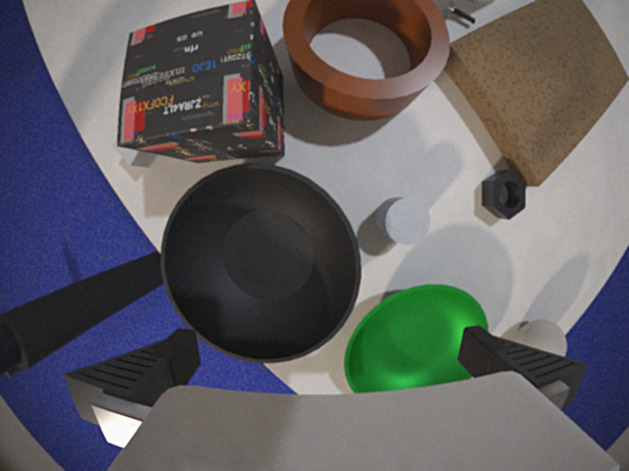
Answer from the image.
| the box near x=203, y=87 distance from lens | 95 mm. |
| the spot at x=234, y=315 z-depth | 188 mm. |
| the cap near x=403, y=220 camera range | 162 mm. |
| the nut near x=512, y=190 distance from viewpoint | 178 mm. |
| the spot at x=166, y=254 / the bowl near x=260, y=263 distance | 66 mm. |
| the spot at x=166, y=254 z distance from camera | 156 mm. |
| distance camera to the bolt near x=457, y=12 | 157 mm. |
| distance from the bolt near x=457, y=12 to the box near x=203, y=87 | 209 mm. |
